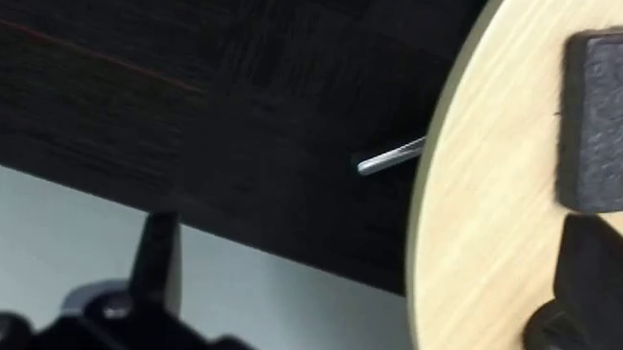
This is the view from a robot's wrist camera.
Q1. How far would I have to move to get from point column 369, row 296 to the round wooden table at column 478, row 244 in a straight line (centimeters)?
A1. Approximately 77cm

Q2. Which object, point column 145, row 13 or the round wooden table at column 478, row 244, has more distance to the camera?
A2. Point column 145, row 13

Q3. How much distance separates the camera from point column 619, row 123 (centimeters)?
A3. Approximately 49cm

